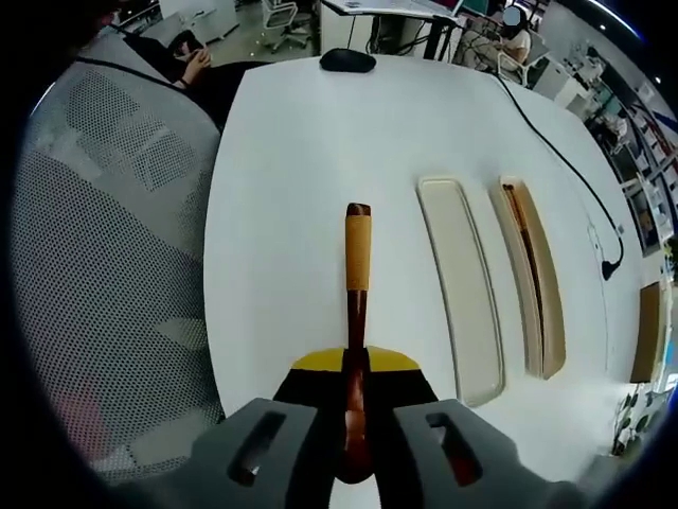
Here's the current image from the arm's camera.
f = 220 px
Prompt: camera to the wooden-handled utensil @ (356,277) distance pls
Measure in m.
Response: 0.130 metres

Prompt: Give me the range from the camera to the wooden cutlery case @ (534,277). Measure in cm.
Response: 18.7 centimetres

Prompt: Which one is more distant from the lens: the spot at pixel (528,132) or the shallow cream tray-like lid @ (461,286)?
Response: The spot at pixel (528,132)

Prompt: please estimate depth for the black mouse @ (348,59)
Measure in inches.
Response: 11.2 inches

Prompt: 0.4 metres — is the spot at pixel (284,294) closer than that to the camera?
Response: Yes

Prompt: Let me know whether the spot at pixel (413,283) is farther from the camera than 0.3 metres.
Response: No

